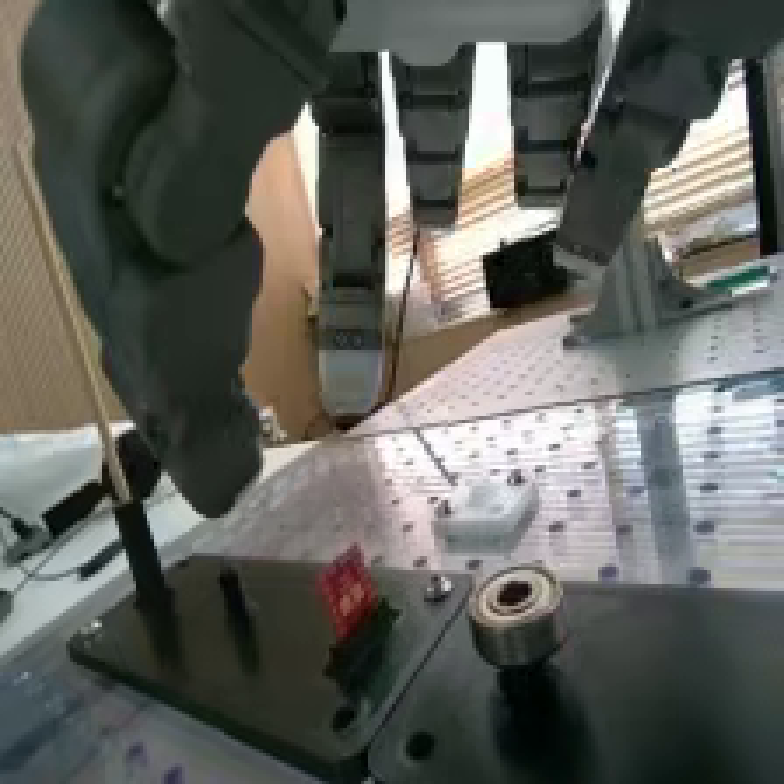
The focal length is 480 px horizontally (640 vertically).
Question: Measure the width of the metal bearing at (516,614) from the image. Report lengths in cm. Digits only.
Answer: 2

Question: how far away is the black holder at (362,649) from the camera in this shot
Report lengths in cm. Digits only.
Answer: 15

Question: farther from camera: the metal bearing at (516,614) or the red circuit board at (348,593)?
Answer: red circuit board

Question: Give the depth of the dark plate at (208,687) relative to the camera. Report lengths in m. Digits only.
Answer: 0.16

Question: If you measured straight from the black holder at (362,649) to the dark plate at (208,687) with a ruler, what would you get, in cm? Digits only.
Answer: 6

